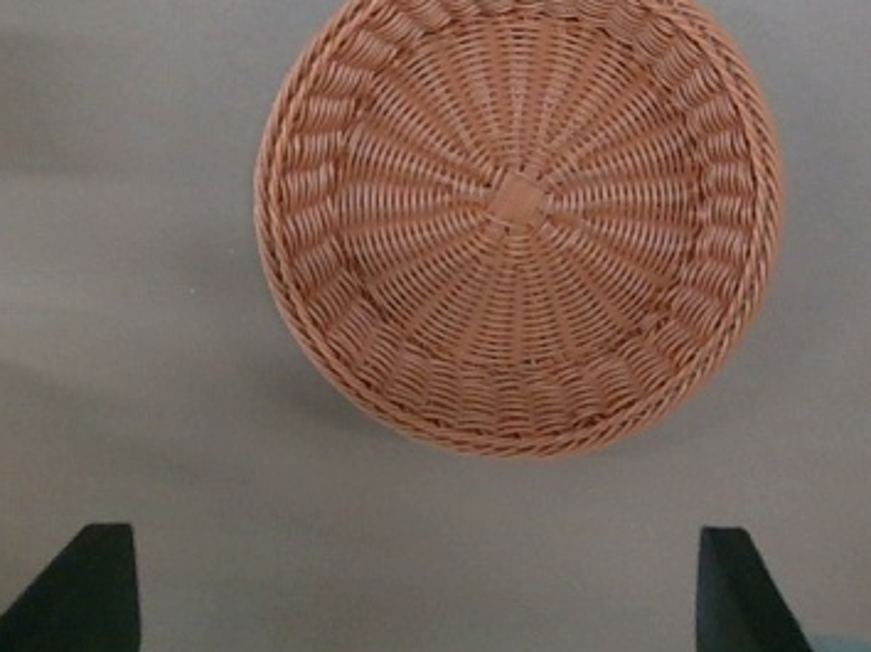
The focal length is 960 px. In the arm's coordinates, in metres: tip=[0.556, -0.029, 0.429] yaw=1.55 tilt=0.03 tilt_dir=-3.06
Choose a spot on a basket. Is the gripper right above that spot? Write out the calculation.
Basket: at (520, 193)
Where the gripper would land: (474, 227)
Gap right in the picture ≈ 0.028 m
Gap up in the picture ≈ 0.021 m
Picture right, in the arm's axes = (cos(yaw), sin(yaw)) = (cos(1.55), sin(1.55)) = (0.021, 1.000)
Picture up, in the arm's axes = (-sin(yaw), cos(yaw)) = (-1.000, 0.021)
Move = gap right * picture right + gap up * picture up = 0.028 * (0.021, 1.000) + 0.021 * (-1.000, 0.021) = (-0.020, 0.028) m
Target = tip + move = (0.556, -0.029) + (-0.020, 0.028) = (0.536, -0.001) m
Distance to move = sqrt((-0.020)^2 + 0.028^2) = 0.034 m
Lined up (within 0.02 m)? 0.034 >= 0.02, so no
